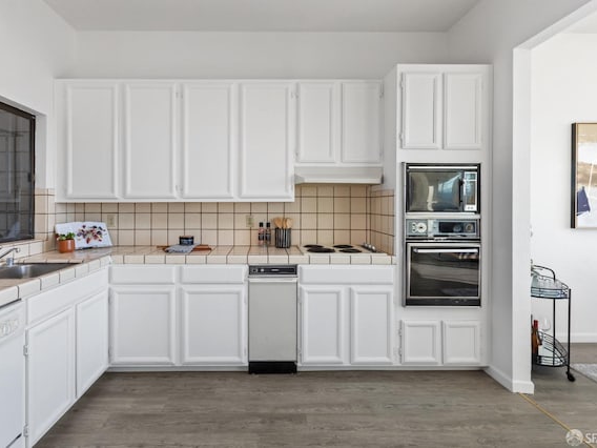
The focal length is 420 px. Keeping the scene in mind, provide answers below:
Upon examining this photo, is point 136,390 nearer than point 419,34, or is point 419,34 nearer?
point 136,390

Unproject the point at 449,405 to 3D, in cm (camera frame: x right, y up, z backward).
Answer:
(95, -114, -261)

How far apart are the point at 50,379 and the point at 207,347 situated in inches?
42.4

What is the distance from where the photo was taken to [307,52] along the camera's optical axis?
3677 mm

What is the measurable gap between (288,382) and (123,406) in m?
1.08

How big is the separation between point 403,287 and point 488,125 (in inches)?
52.4

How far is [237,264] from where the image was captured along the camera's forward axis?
10.1 feet

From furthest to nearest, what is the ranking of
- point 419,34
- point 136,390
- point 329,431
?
point 419,34 → point 136,390 → point 329,431

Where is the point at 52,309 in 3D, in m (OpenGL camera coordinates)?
(-1.29, -0.45, -2.19)

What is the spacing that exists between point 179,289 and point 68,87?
6.00ft

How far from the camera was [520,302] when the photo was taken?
9.20 feet

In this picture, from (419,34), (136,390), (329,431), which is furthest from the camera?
(419,34)

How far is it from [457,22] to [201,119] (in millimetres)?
2279

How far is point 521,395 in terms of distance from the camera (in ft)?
8.98

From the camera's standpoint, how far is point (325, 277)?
10.0 feet

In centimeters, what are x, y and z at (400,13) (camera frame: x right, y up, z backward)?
(82, 168, -333)

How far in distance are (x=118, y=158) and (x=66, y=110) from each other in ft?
1.77

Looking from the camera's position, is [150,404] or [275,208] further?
[275,208]

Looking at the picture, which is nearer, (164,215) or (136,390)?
(136,390)

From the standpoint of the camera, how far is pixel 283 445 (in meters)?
2.18

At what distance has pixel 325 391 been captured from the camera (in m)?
2.81

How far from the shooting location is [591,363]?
3283mm

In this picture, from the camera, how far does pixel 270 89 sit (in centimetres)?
333
